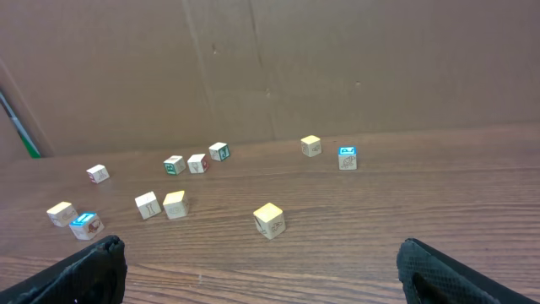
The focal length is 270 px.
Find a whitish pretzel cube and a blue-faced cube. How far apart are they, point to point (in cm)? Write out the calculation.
Whitish pretzel cube: pixel (268, 214), depth ≈ 35.7 cm
Blue-faced cube: pixel (348, 151), depth ≈ 46.6 cm
Offset in the image plane ≈ 15.8 cm
Depth offset = 46.6 − 35.7 = 10.9 cm
Total distance = √(offset in the image plane² + depth offset²) = √(15.8² + 10.9²) = 19.2 cm
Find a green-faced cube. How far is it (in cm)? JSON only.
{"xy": [175, 164], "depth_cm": 56.7}
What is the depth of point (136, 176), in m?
0.61
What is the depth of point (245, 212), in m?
0.42
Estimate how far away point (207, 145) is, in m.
0.71
